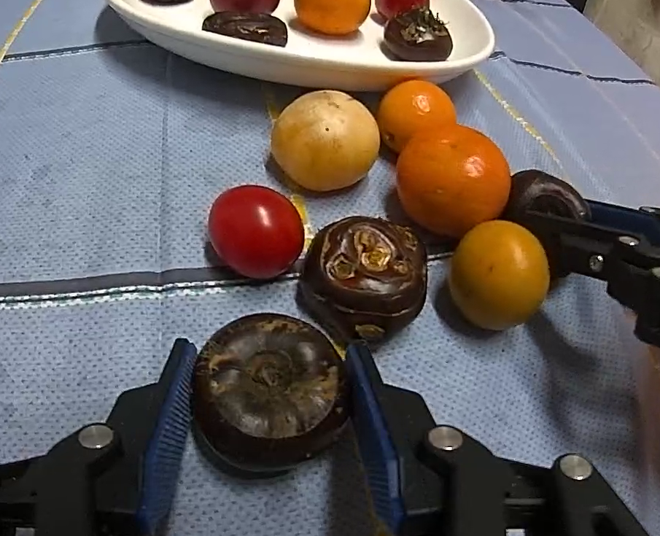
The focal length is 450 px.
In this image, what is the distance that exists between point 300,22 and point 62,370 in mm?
241

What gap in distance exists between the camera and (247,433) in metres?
0.099

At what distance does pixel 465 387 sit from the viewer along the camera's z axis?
0.470 feet

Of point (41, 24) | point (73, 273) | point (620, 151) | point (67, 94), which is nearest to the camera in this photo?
point (73, 273)

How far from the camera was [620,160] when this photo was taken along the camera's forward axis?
26.9 centimetres

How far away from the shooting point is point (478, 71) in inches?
11.32

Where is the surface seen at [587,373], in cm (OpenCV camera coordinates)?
(10.5, 4.3, 15.7)

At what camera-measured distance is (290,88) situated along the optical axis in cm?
21.8

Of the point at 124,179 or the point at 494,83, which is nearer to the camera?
the point at 124,179

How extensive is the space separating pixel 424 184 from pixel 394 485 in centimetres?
11.3

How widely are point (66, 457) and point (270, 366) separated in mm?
55

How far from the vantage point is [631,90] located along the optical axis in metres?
0.361

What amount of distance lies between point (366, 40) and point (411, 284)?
7.35 inches

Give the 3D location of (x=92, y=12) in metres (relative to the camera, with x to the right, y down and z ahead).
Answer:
(-0.158, -0.176, 0.239)

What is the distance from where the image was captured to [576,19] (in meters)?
0.447

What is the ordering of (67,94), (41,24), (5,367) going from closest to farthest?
(5,367)
(67,94)
(41,24)

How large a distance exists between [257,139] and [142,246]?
0.244 feet

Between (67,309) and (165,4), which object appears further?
(165,4)

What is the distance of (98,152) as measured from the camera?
6.54 inches

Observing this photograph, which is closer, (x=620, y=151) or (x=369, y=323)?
(x=369, y=323)

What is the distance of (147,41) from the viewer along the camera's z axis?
0.223 m

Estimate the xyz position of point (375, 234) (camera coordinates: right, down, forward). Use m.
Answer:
(0.015, -0.011, 0.143)

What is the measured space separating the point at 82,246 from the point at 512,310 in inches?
5.84
